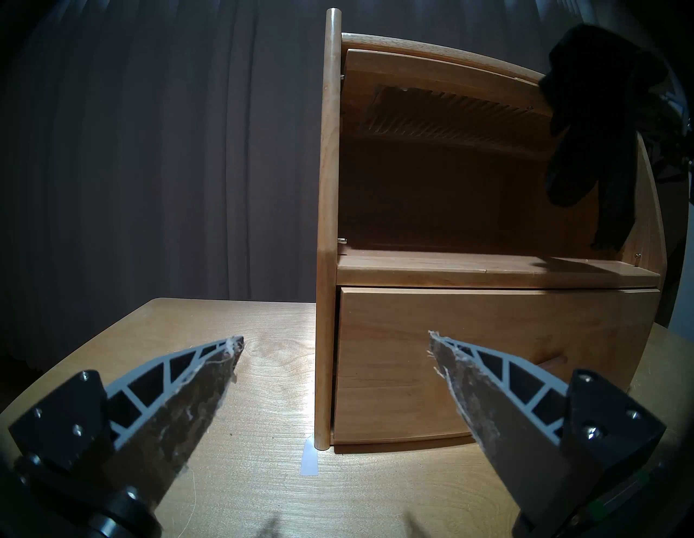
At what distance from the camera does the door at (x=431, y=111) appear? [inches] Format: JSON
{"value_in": 11.0}
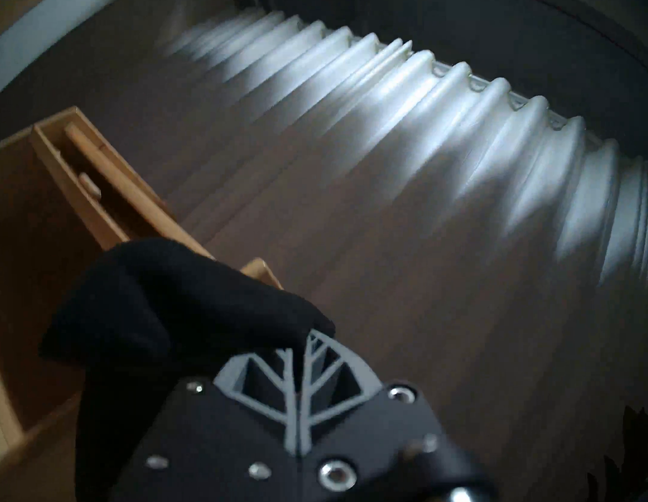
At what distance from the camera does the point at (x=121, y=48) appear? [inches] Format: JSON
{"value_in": 67.1}
